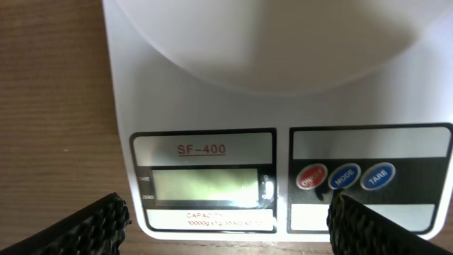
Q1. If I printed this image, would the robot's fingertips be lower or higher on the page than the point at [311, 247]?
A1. Higher.

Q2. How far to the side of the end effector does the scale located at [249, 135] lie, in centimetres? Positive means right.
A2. 1.0

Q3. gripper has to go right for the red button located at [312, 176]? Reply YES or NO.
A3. YES.

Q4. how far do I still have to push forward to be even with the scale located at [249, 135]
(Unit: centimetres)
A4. 2.0

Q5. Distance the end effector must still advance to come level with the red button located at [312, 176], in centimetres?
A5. 1.4

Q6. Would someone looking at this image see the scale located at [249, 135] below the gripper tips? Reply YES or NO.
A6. NO.

